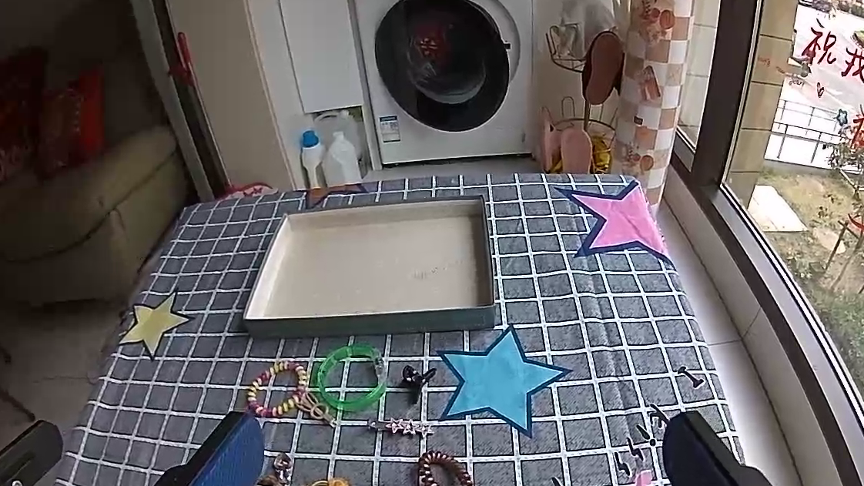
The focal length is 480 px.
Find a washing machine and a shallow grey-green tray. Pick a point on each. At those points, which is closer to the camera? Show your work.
Washing machine: pixel (445, 15), depth ≈ 131.7 cm
Shallow grey-green tray: pixel (403, 265), depth ≈ 60.5 cm
Comparison: 60.5 < 131.7
Closer to the camera: shallow grey-green tray
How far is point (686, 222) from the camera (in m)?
1.475
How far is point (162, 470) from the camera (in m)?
0.406
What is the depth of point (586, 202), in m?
0.681
